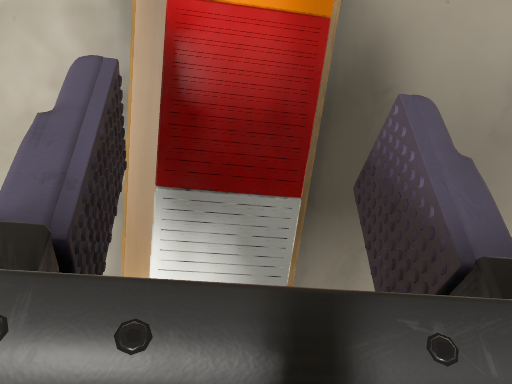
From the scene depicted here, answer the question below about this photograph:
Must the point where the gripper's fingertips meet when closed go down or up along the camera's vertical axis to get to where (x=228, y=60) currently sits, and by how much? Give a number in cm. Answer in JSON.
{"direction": "up", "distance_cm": 3.1}

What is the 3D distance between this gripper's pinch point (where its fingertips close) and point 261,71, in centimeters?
5.2

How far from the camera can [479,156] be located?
0.287 metres

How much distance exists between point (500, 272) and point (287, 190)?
0.111 meters

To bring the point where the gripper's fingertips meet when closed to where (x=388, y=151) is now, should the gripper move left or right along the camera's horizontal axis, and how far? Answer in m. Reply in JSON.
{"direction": "right", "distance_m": 0.035}

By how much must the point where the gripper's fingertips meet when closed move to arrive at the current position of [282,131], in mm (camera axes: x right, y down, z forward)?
(11, -7, 52)

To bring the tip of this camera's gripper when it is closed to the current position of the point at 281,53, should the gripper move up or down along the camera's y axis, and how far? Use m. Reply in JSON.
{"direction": "up", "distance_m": 0.034}

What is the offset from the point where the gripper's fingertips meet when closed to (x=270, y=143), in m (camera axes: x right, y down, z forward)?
(0.007, -0.002, 0.053)

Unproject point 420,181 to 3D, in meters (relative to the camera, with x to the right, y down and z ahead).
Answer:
(0.036, -0.002, 0.104)

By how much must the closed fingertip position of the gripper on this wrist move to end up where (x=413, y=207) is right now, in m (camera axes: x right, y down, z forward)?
(0.037, 0.020, -0.022)

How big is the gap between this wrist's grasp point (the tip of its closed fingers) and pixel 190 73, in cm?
5.4

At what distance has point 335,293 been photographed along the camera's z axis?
2.77 inches

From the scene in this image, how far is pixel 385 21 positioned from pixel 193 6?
132 millimetres

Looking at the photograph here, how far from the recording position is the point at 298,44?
17.2 centimetres

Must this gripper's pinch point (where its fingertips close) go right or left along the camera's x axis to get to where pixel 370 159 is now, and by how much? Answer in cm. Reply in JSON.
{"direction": "right", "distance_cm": 3.4}

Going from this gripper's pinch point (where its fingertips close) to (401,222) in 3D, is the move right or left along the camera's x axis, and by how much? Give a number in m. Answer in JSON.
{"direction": "right", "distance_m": 0.035}

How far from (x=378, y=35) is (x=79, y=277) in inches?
9.19

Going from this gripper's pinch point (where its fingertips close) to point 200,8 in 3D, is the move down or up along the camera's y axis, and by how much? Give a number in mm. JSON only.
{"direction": "up", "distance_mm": 48}

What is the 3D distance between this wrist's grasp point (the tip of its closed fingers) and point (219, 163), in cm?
5.5

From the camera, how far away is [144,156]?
0.800 ft
